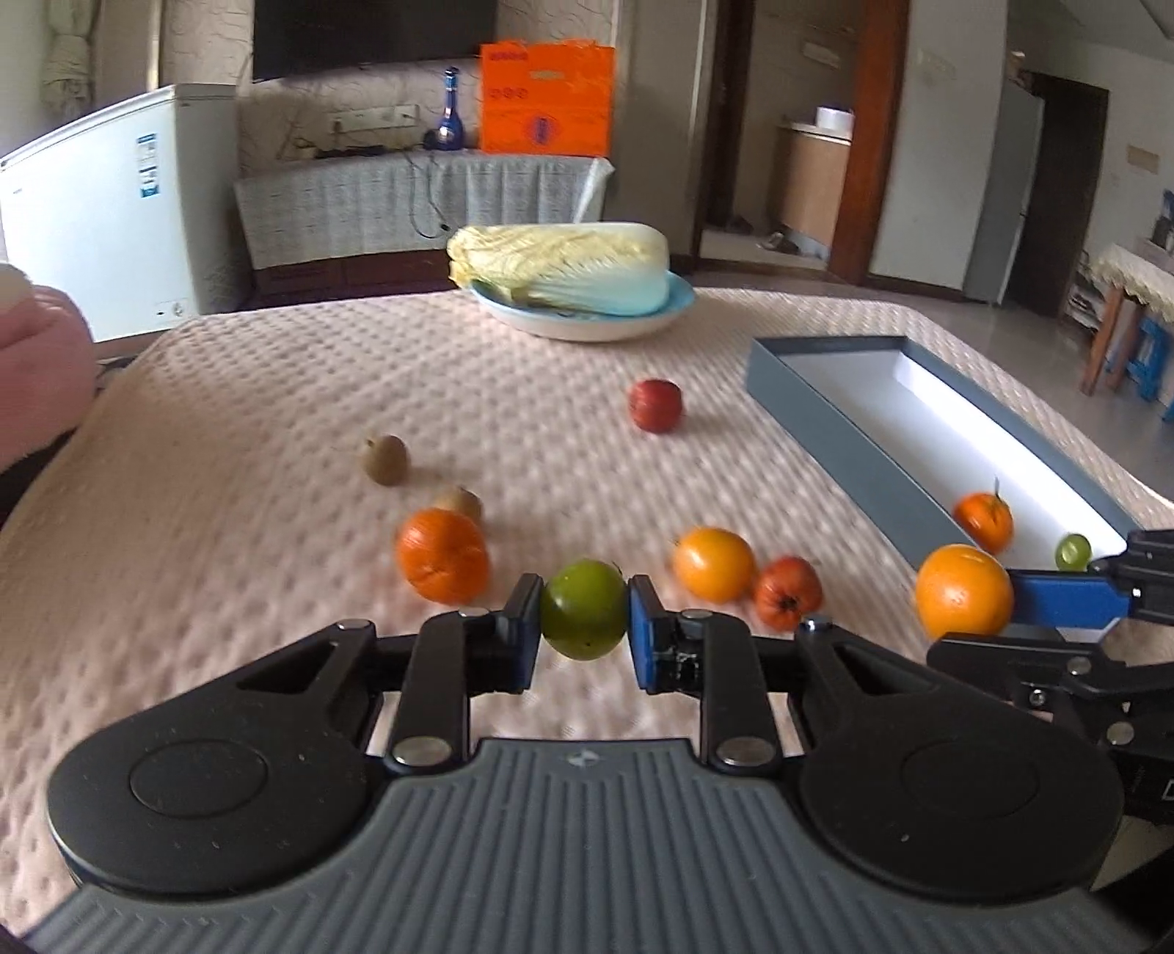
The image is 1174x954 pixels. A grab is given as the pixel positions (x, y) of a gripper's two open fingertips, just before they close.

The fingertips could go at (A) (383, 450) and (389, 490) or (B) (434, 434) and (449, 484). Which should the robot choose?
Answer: A

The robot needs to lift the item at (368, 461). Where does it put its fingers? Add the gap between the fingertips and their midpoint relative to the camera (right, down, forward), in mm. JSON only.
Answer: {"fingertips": [[331, 478], [439, 453]], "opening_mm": 62, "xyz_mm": [-109, 3, 286]}

